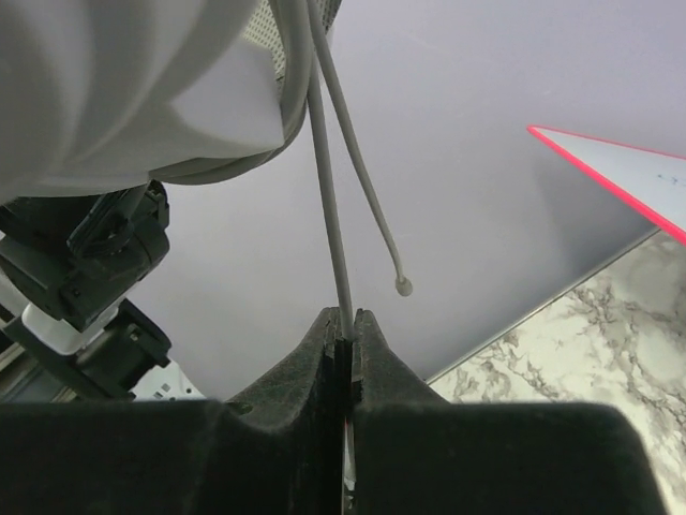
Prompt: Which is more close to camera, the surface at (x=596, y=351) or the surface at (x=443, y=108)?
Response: The surface at (x=596, y=351).

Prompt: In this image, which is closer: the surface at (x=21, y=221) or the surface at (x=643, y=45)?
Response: The surface at (x=21, y=221).

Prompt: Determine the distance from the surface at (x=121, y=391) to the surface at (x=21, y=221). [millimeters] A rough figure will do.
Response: ~305 millimeters.

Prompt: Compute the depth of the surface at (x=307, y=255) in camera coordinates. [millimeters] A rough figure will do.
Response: ~716 millimeters.

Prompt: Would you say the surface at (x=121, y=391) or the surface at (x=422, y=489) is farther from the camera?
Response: The surface at (x=121, y=391).

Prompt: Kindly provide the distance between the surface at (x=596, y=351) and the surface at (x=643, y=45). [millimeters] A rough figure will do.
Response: ~433 millimeters.

